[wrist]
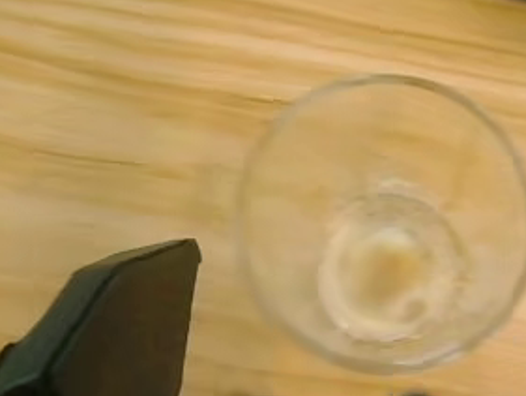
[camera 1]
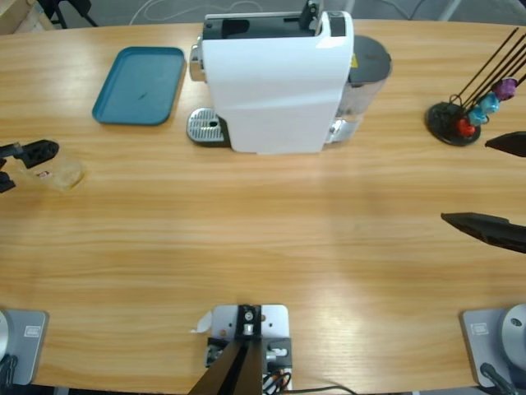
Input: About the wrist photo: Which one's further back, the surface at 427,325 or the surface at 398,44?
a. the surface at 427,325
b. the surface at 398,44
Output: b
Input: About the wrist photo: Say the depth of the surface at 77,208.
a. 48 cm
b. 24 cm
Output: b
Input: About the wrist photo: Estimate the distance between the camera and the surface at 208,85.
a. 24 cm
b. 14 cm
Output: a
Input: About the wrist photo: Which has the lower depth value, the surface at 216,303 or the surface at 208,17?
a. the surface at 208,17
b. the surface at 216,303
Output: b
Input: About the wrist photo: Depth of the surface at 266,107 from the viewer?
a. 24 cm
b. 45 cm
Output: a
